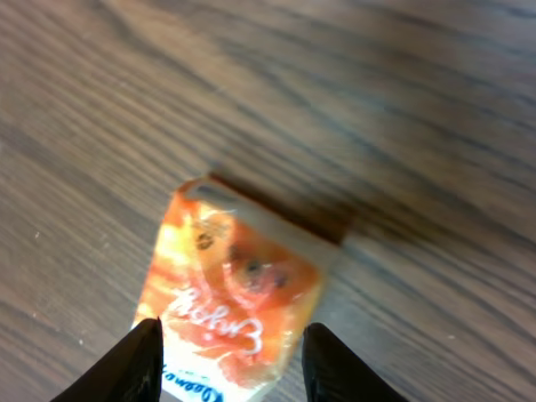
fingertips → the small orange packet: 20 millimeters.
